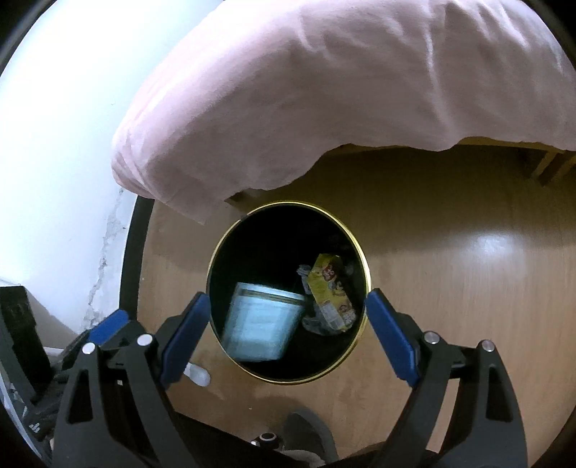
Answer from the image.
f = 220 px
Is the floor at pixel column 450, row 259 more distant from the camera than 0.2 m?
Yes
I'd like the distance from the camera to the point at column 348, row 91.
Approximately 0.183 m
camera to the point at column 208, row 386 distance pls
Approximately 0.573 m
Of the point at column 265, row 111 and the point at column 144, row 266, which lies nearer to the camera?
The point at column 265, row 111
